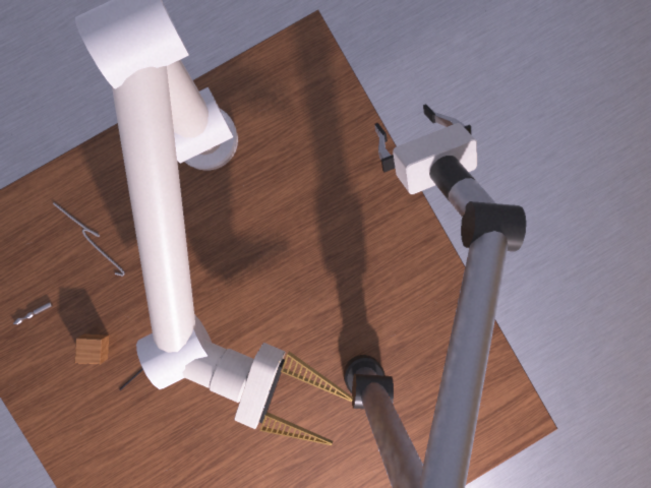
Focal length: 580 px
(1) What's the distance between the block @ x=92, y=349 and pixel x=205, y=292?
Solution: 209 mm
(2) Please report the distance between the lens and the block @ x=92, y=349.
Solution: 978 mm
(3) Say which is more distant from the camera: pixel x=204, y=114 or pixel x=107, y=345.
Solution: Pixel x=107, y=345
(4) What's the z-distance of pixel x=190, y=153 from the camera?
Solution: 875 mm
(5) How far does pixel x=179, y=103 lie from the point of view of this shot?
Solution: 755 mm
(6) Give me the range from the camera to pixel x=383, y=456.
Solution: 682 mm
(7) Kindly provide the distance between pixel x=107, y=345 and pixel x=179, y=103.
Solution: 481 mm
